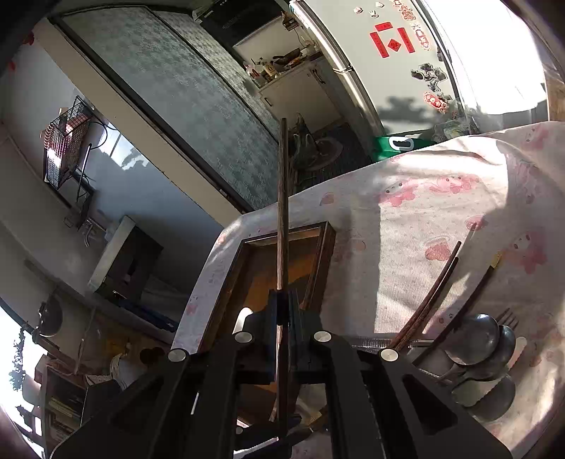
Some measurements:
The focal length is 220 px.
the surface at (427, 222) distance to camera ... 0.220 m.
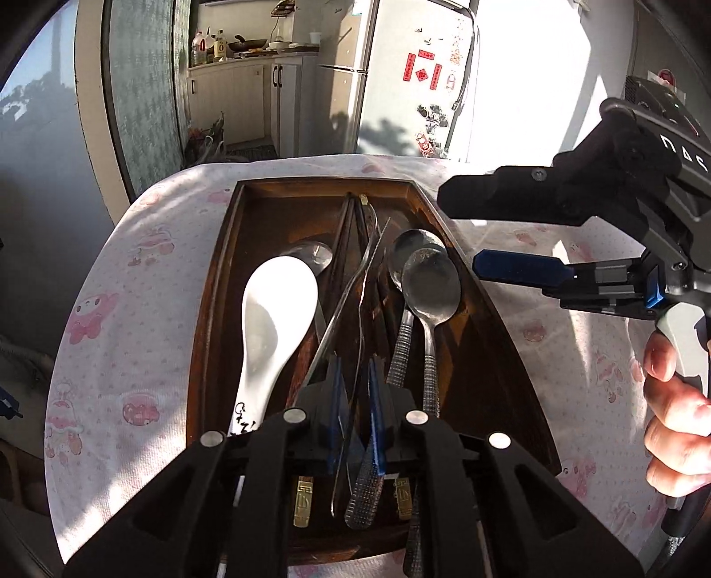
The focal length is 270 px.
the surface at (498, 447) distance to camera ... 0.061 m.
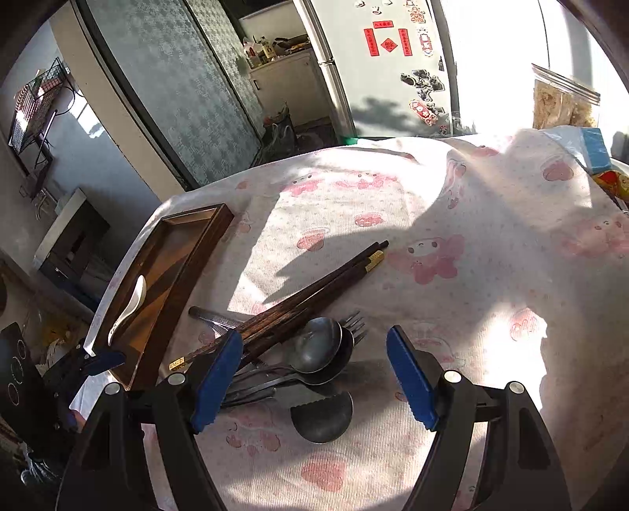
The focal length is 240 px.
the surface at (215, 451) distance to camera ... 0.144 m.
